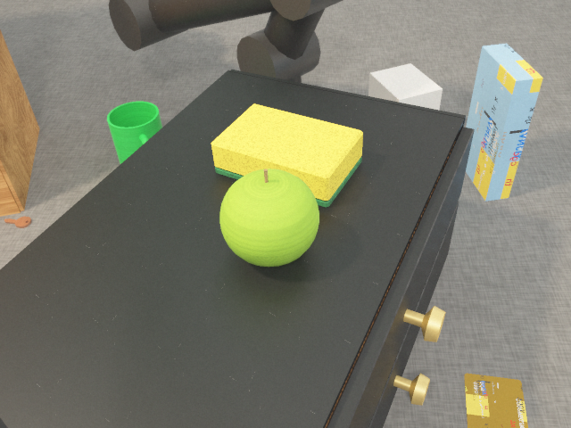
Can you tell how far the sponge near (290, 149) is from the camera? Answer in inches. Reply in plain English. I'd say 18 inches.
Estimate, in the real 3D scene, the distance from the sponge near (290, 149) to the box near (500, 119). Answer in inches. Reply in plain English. Around 13 inches, point to point.
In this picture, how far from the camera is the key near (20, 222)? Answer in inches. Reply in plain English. 30 inches from the camera.
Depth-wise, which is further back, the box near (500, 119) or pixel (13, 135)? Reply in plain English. Pixel (13, 135) is further away.
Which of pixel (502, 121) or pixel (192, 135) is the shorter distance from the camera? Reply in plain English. The nearer one is pixel (192, 135).
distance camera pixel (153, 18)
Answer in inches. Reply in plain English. 31 inches, roughly.
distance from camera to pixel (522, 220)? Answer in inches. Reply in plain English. It's 28 inches away.
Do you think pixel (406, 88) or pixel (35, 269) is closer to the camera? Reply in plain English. Looks like pixel (35, 269).
